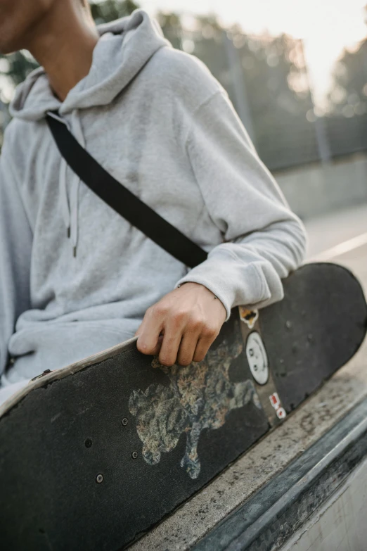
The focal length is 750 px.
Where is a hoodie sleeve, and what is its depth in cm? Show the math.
Pixel: (240, 212)
Opposite edges: (212, 96), (263, 305)
Apparent size = √((263 − 212)² + (305 − 96)²) = 215 px
Real size ≈ 31.6 cm
Depth = focal length × real size / apparent size = 750 × 31.6 / 215 = 110.2 cm
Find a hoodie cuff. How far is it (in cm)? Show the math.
Pixel: (226, 281)
Opposite edges: (192, 269), (261, 293)
Apparent size = √((261 − 192)² + (293 − 269)²) = 73 px
Real size ≈ 9.7 cm
Depth = focal length × real size / apparent size = 750 × 9.7 / 73 = 99.7 cm
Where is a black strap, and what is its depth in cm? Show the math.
Pixel: (124, 198)
Opposite edges: (46, 119), (197, 264)
Apparent size = √((197 − 46)² + (264 − 119)²) = 209 px
Real size ≈ 31.3 cm
Depth = focal length × real size / apparent size = 750 × 31.3 / 209 = 112.3 cm
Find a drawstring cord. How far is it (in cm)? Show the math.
Pixel: (75, 184)
Opposite edges: (72, 112), (74, 255)
Apparent size = √((74 − 72)² + (255 − 112)²) = 143 px
Real size ≈ 22.2 cm
Depth = focal length × real size / apparent size = 750 × 22.2 / 143 = 116.4 cm
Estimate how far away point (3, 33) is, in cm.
107.8
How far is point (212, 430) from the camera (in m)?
1.013
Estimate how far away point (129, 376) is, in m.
0.923
